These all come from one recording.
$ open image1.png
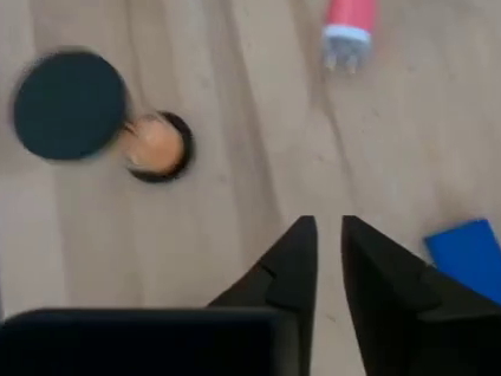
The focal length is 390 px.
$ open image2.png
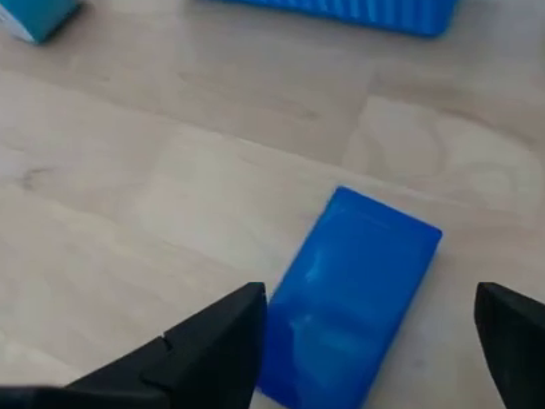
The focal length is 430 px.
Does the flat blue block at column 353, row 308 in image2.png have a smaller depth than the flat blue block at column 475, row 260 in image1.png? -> Yes
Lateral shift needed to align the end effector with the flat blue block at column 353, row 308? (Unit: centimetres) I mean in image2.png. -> left: 0.4
